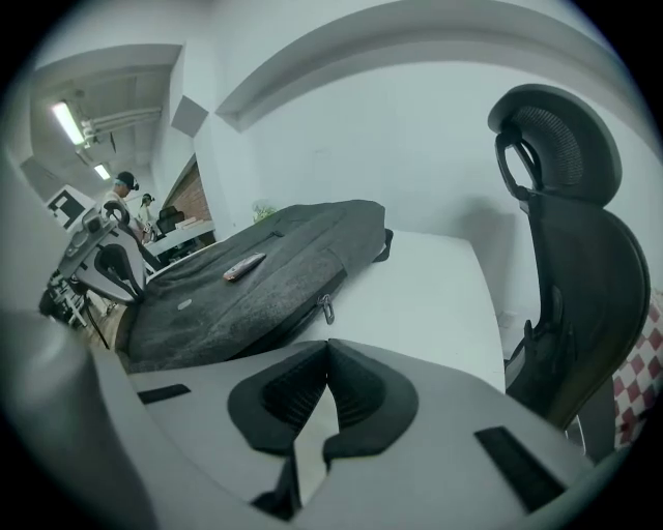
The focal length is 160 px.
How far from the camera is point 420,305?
172 millimetres

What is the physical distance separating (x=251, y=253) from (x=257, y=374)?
0.267m

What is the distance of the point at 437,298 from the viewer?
0.577 ft

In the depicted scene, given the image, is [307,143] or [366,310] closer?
[366,310]

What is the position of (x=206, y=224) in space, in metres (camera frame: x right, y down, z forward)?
(-1.217, -0.378, 1.278)

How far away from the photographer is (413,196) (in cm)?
50.2

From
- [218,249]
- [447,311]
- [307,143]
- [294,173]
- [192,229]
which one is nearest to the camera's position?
[447,311]

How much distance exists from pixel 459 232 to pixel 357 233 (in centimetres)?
50.4

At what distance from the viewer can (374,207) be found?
260mm

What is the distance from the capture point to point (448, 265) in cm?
23.5

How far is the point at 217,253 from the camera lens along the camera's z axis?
11.42 inches

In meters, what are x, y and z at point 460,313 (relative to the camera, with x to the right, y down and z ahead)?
(0.153, 0.060, 0.148)

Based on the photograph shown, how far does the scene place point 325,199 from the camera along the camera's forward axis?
69.5cm

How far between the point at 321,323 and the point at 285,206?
81.4 cm

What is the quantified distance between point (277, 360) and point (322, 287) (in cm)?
8.7

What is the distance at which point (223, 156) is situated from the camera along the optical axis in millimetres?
715

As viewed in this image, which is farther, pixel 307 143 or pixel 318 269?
pixel 307 143
